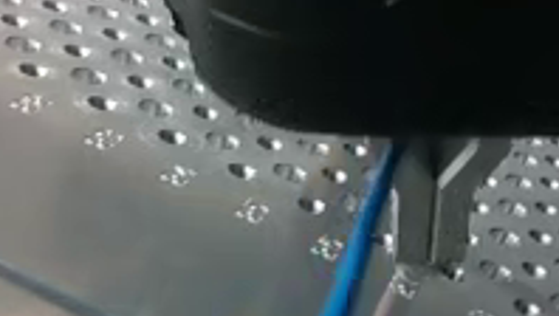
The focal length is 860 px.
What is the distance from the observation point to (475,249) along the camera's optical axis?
0.732 ft

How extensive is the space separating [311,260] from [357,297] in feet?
0.047

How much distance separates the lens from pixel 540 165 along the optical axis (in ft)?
0.942

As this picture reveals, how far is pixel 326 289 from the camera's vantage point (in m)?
0.189

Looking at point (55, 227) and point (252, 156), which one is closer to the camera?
point (55, 227)

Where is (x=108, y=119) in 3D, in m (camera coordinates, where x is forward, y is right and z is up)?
(0.222, -0.043, 0.009)

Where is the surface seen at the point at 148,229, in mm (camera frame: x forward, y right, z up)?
(188, -28, -16)

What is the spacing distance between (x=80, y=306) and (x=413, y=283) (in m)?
0.079

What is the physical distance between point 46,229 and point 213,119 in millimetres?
73

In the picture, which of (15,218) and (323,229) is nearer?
(15,218)

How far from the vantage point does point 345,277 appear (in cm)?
18.8

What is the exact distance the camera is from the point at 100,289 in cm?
16.7

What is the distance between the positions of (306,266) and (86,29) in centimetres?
11.2

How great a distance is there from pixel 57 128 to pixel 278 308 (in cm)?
7.3

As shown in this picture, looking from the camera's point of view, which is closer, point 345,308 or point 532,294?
point 345,308

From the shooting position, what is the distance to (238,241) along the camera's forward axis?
7.64 inches

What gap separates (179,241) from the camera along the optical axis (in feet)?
0.615

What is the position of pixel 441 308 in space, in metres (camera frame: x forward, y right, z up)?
(0.196, 0.038, -0.035)

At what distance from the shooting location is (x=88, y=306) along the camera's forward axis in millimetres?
162

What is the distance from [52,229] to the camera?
0.585 feet

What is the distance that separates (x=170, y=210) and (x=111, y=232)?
0.018 metres
